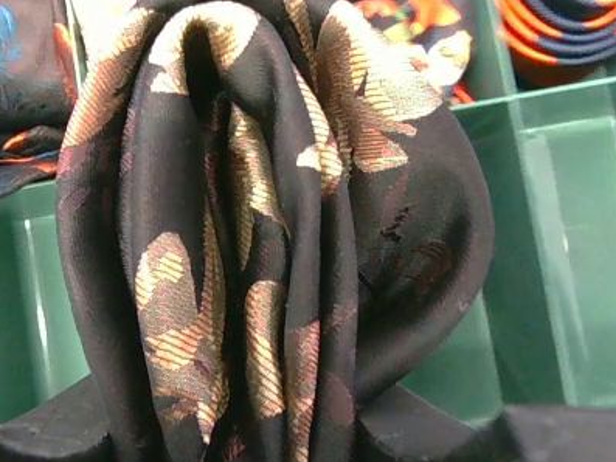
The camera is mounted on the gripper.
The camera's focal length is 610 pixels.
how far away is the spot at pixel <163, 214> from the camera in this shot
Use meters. 0.08
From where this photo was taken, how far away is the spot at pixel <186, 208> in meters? 0.08
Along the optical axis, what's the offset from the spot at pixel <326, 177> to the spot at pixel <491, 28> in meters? 0.09
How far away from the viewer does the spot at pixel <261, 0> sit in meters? 0.09
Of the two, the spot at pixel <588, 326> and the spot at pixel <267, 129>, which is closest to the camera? spot at pixel <267, 129>
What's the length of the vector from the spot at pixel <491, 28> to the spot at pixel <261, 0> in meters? 0.11
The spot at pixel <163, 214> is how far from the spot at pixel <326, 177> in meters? 0.02
